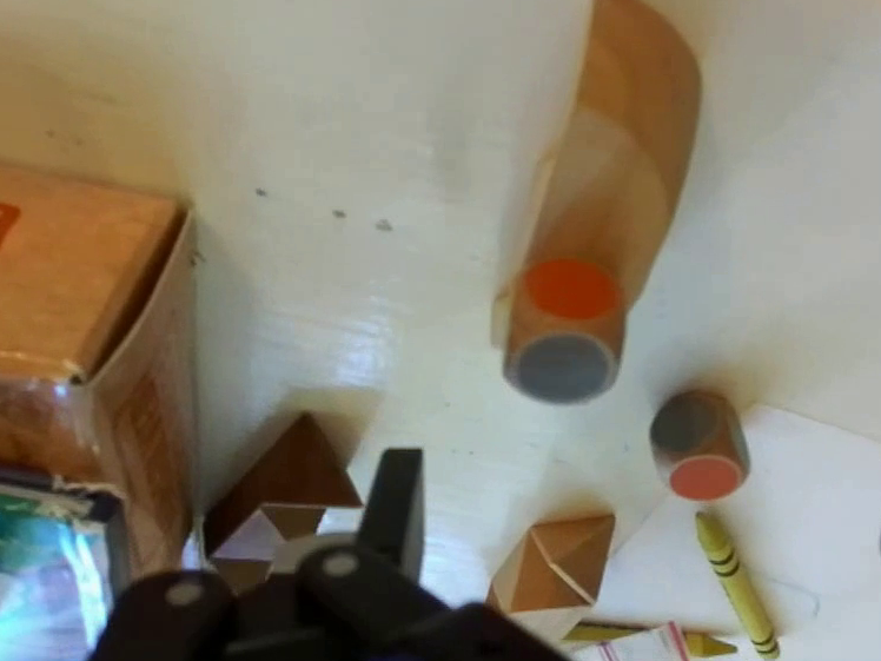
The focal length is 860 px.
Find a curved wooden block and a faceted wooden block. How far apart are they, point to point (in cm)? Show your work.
Curved wooden block: at (618, 162), depth: about 13.7 cm
Faceted wooden block: at (552, 569), depth: about 24.1 cm
Gap across the image: about 8.7 cm
Depth gap = 24.1 - 13.7 = 10.4 cm
Distance = sqrt(gap across the image^2 + depth gap^2) = sqrt(8.7^2 + 10.4^2) = 13.6 cm
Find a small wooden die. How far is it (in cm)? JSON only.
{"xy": [700, 443], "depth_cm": 19.7}
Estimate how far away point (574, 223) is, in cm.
14.3
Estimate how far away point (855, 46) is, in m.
0.14
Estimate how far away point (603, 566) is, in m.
0.24
